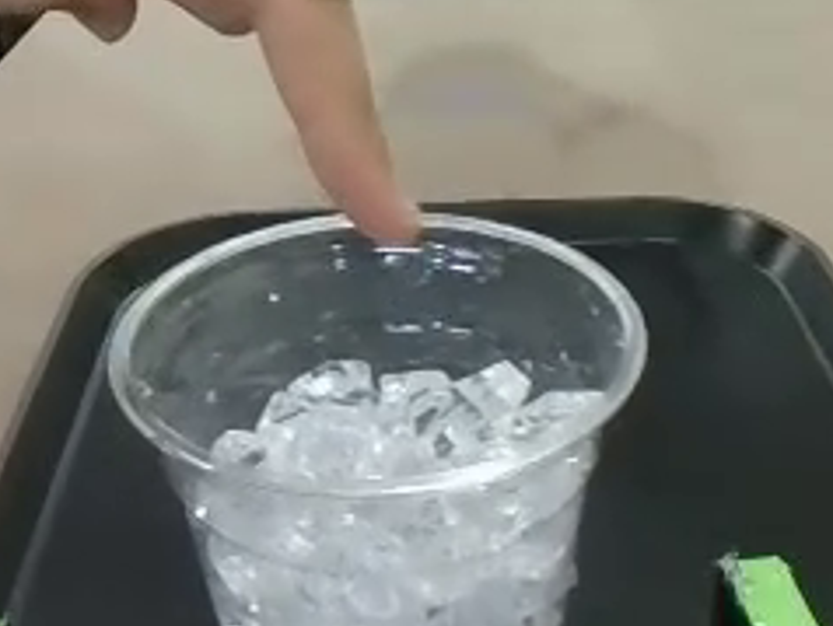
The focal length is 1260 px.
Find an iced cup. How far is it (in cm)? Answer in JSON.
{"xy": [372, 417], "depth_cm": 22.6}
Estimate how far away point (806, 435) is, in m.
0.36
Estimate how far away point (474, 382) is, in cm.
24.6
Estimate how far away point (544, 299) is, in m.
0.24
